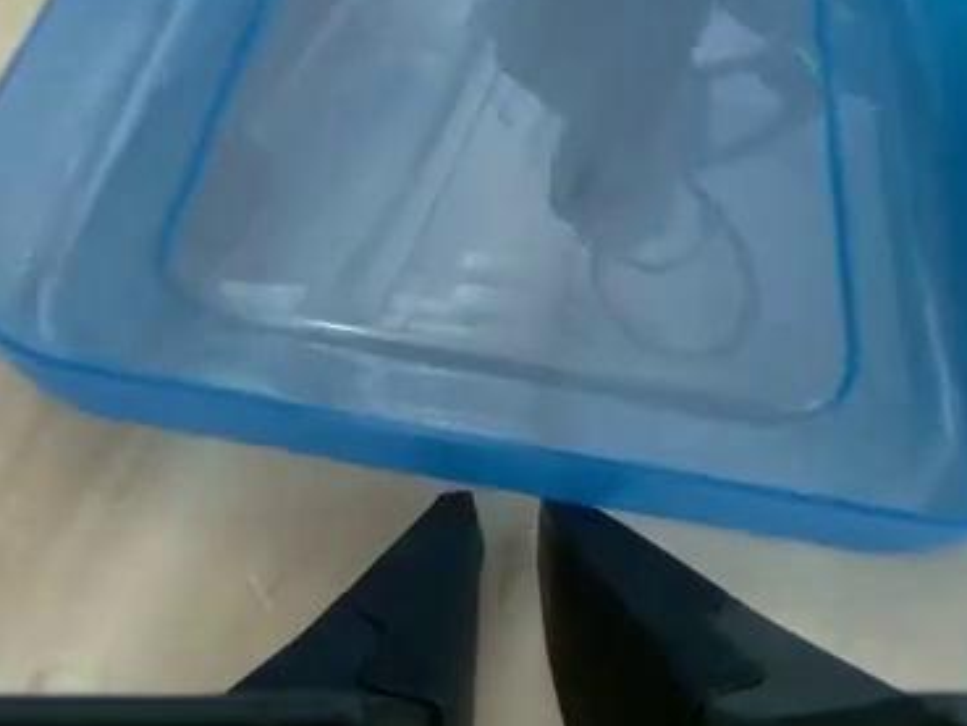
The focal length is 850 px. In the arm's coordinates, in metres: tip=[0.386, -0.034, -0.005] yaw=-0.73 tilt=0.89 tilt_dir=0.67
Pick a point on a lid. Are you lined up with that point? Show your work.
Lid: pixel (546, 197)
Going straight down, the gripper lands at: (501, 527)
Error right in the image ≈ 0.009 m
Error up in the image ≈ 0.055 m
Image right, in the arm's axes = (cos(yaw), sin(yaw)) = (cos(-0.73), sin(-0.73)) = (0.745, -0.667)
Image up, in the arm's axes = (-sin(yaw), cos(yaw)) = (0.667, 0.745)
Move = error right · image right + error up · image up = 0.009 · (0.745, -0.667) + 0.055 · (0.667, 0.745) = (0.043, 0.035) m
New position = tip + move = (0.386, -0.034) + (0.043, 0.035) = (0.429, 0.001) m
Distance to move = √(0.043² + 0.035²) = 0.055 m
Lined up (within 0.02 m)? 0.055 ≥ 0.02, so no
